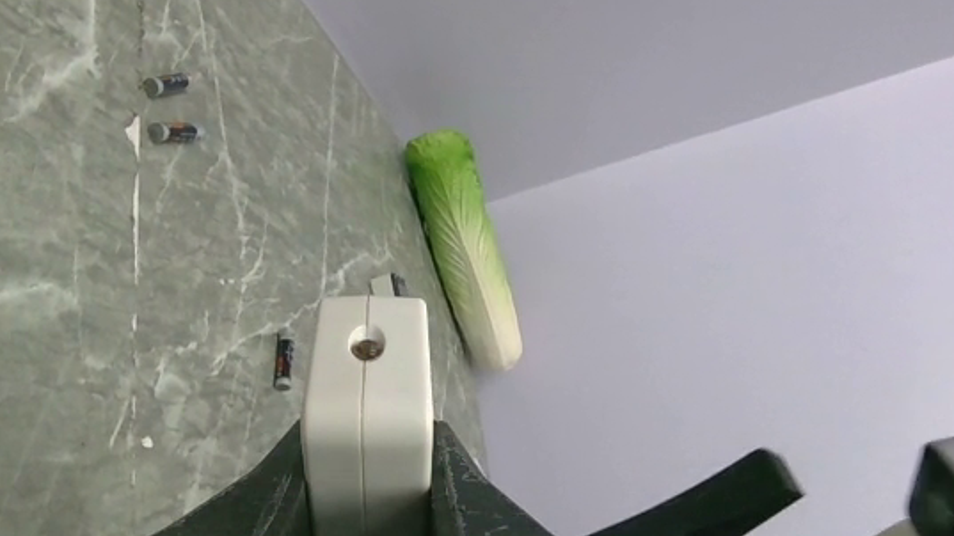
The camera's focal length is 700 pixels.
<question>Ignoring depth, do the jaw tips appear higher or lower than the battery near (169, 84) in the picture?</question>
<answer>Lower.</answer>
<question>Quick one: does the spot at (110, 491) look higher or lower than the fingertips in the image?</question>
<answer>Lower.</answer>
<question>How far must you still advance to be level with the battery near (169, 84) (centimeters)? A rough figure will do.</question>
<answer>28 cm.</answer>
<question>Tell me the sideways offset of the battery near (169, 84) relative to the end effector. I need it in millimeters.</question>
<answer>Left by 132 mm.</answer>
